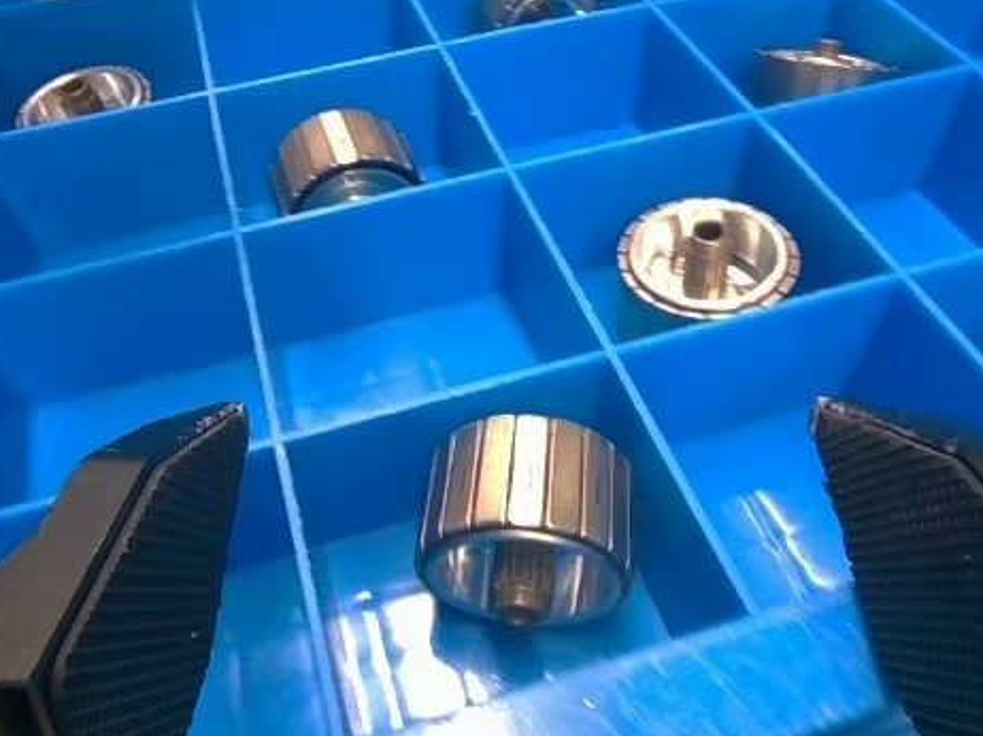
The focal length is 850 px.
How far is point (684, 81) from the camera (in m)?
0.201
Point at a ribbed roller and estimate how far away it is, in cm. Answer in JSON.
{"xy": [524, 515], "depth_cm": 12.4}
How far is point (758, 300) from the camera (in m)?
0.157
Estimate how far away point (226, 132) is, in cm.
19.5
